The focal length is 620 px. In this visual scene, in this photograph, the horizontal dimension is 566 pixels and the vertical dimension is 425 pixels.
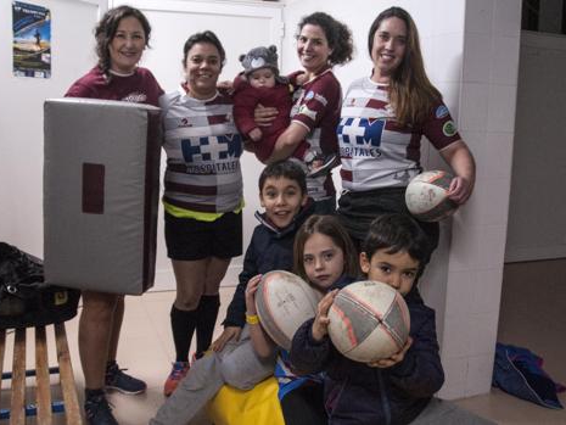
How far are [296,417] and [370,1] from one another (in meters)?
2.46

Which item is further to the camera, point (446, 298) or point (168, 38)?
point (168, 38)

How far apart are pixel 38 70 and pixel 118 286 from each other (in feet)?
6.87

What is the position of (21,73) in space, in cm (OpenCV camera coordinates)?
(-153, -81, 362)

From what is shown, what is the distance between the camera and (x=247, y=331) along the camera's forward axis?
227 cm

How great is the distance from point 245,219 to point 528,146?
2674mm

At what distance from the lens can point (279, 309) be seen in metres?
1.84

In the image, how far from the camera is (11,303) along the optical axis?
238 centimetres

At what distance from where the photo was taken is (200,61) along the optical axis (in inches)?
93.8

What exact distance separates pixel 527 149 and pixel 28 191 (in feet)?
13.3

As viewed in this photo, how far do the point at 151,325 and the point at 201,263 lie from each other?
124cm

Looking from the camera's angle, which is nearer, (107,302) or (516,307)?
(107,302)

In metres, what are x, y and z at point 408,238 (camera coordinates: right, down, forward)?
(0.35, 0.07, 1.72)

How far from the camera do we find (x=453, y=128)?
233 cm

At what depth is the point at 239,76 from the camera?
8.32ft

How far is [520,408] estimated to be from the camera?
2718 mm

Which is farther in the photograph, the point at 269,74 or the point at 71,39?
the point at 71,39

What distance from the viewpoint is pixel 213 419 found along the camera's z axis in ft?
7.39

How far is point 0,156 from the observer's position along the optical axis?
3.63m

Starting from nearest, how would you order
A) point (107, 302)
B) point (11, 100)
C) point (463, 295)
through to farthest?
point (107, 302) → point (463, 295) → point (11, 100)

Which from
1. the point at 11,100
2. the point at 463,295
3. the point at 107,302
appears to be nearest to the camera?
the point at 107,302

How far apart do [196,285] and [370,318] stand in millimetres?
1183

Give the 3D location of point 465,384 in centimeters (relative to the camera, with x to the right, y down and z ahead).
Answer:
(83, 78, 281)
